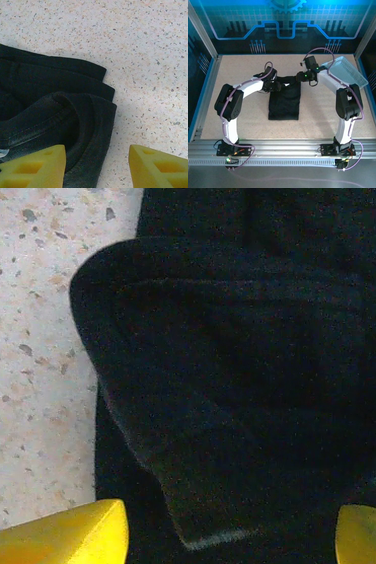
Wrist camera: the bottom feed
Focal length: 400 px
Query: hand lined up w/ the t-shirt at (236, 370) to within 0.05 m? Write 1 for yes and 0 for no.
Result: 1
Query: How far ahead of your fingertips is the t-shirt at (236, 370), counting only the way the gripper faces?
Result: That'd be 1.3 in.
